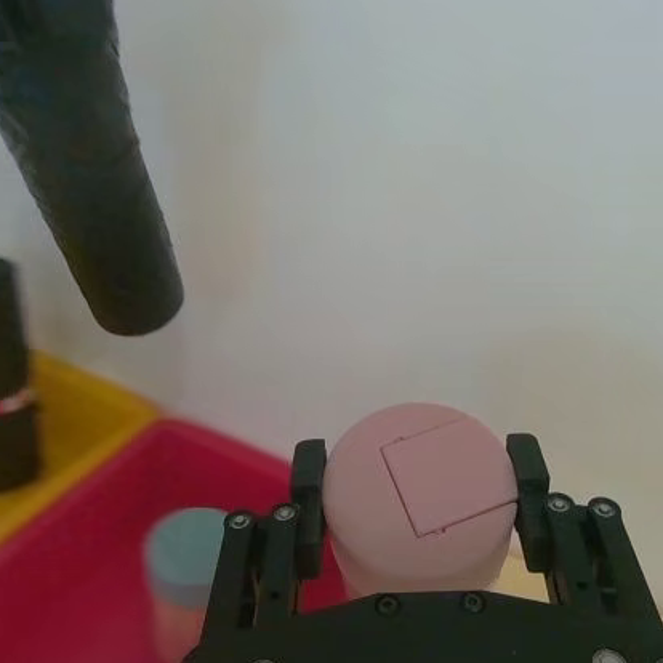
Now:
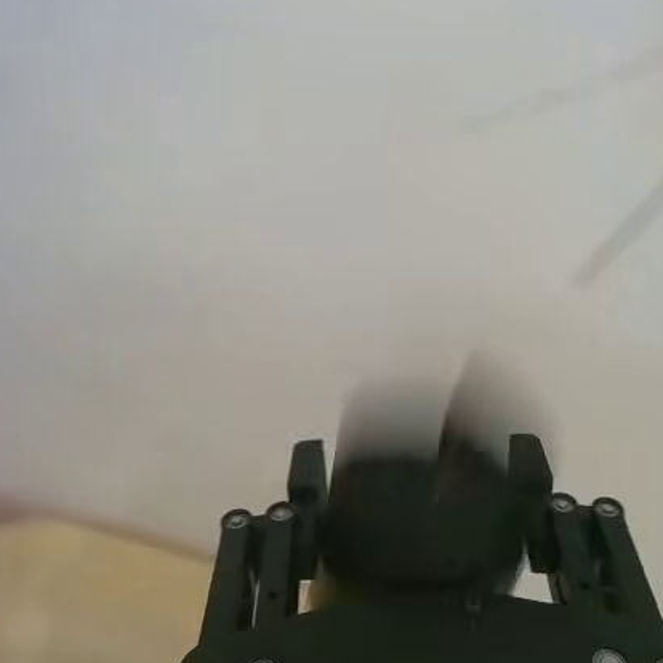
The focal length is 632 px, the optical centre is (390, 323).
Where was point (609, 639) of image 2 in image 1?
on the gripper
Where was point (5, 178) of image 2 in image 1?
[464, 263]
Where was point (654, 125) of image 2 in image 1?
out of view
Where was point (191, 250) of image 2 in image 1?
[627, 310]
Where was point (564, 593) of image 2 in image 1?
on the gripper
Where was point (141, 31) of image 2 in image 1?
[598, 127]
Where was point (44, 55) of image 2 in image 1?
[510, 160]
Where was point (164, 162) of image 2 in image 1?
[608, 234]
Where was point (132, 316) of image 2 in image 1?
[563, 374]
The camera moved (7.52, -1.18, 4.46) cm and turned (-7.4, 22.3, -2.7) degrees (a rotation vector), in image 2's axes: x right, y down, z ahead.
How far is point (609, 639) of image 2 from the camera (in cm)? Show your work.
Same point in image 1: it moves with the camera, so can't triangulate
Estimated depth ≈ 10.3 cm
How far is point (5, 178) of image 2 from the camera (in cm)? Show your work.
Same point in image 1: (464, 263)
Lens distortion: small
With the camera's turn undone = (464, 263) rotated by (7.4, -22.3, 2.7) degrees = (217, 173)
Shift in x = 217 − 5 = 212 px
Pixels from centre = 217 − 390 = -173 px
Depth = (focal length × move right − pixels from centre × move ahead) ÷ shift = (632 × 7.52 − (-173) × 4.46) ÷ 212 = (4752.64 − (-771.58)) ÷ 212 = 5524.22 ÷ 212 = 26.1 cm
